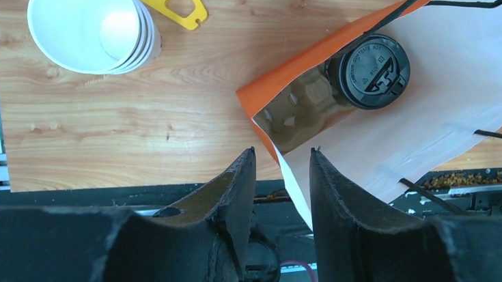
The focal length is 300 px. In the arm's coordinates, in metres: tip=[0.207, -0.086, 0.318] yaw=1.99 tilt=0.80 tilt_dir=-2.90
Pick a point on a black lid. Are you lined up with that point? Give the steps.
Black lid: at (369, 73)
Spot straight below the gripper: (247, 110)
Offset right in the image ≈ 0.134 m
Offset up in the image ≈ 0.052 m
Image right, in the arm's axes = (cos(yaw), sin(yaw)) = (cos(1.99), sin(1.99)) = (-0.407, 0.913)
Image up, in the arm's axes = (-sin(yaw), cos(yaw)) = (-0.913, -0.407)
Move = offset right × image right + offset up × image up = 0.134 × (-0.407, 0.913) + 0.052 × (-0.913, -0.407) = (-0.102, 0.101) m
Goal = tip + move = (0.207, -0.086) + (-0.102, 0.101) = (0.105, 0.015) m
Length of the move = √((-0.102)² + 0.101²) = 0.144 m
Lined up (within 0.02 m)? 0.144 ≥ 0.02, so no
